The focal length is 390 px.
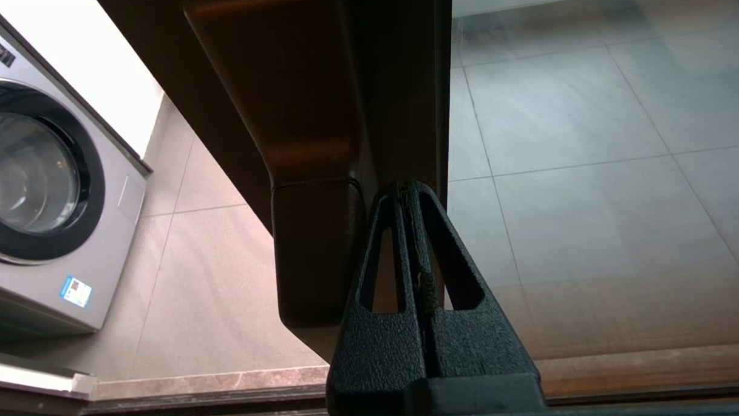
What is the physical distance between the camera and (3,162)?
112.7cm

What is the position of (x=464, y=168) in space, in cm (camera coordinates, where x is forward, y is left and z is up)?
(142.8, -35.0, 14.5)

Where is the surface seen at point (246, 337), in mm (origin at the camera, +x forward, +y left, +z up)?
(1246, 394, -416)

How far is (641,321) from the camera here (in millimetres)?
1098

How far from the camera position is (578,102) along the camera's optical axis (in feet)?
4.982

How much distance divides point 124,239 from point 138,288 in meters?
0.208

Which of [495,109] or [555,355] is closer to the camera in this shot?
[555,355]

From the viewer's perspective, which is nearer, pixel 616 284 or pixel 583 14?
pixel 616 284

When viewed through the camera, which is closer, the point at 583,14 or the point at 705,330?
the point at 705,330

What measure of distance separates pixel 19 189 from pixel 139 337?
0.592 meters

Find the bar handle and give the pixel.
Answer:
(313, 241)

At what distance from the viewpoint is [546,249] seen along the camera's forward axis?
1.218 m

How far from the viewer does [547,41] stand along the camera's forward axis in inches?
67.91

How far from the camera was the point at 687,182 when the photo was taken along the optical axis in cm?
127.6

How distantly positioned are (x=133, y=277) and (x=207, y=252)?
1.011 ft

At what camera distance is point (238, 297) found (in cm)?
131.0

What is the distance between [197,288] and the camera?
1369 millimetres

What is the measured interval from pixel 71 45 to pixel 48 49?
0.111 m
